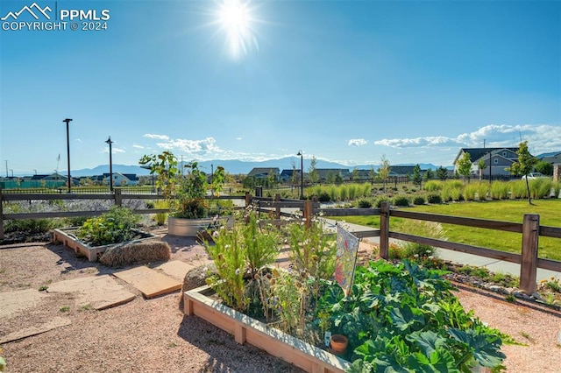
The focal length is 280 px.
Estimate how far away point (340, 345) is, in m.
1.925
